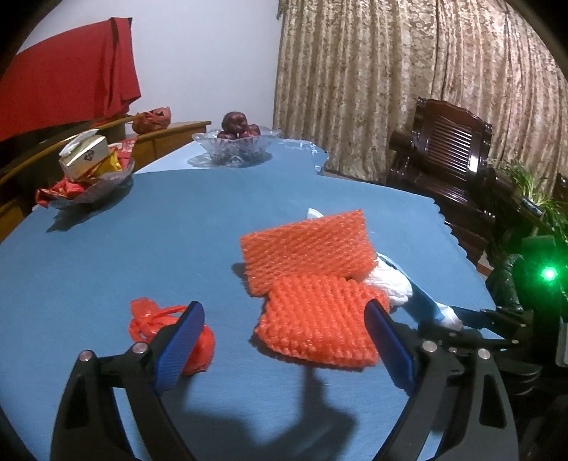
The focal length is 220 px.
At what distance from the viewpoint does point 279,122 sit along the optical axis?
7.499 ft

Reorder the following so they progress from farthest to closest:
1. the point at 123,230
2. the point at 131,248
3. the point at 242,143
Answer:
the point at 242,143
the point at 123,230
the point at 131,248

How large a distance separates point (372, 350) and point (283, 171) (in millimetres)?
454

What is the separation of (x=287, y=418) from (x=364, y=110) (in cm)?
226.4

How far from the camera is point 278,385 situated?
143 millimetres

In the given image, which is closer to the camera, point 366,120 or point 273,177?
point 273,177

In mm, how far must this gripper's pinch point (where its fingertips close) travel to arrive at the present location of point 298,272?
81

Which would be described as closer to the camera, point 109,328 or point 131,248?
point 109,328

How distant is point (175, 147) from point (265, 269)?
126.3 centimetres

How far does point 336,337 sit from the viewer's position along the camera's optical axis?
14.7 centimetres

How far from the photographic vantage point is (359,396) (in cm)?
13.4

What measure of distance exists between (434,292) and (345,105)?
2.154m

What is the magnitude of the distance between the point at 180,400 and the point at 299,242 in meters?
0.182

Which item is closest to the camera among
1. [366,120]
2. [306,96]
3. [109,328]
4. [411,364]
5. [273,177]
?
[411,364]

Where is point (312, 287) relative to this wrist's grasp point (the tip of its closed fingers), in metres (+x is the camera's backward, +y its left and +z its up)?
(-0.051, -0.024, -0.005)

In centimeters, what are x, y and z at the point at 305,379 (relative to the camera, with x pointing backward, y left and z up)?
(-14.9, -1.8, -11.1)

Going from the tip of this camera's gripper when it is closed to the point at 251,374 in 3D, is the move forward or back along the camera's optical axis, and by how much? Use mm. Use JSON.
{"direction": "forward", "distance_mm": 20}

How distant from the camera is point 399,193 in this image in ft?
1.457

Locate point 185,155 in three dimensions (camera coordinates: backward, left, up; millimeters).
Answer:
(-702, 364, 318)

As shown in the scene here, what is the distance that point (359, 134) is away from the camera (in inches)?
73.71

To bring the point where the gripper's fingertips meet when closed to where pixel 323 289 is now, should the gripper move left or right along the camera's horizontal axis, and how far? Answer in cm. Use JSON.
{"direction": "right", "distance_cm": 3.4}

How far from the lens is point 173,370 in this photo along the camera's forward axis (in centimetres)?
7.1

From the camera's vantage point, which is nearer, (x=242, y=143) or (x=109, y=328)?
(x=109, y=328)

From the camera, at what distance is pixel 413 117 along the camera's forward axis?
1.439 m

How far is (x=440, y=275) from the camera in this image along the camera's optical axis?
249mm

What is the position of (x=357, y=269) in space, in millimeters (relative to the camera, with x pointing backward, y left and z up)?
(-202, -72, -28)

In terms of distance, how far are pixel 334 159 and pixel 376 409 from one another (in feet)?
7.546
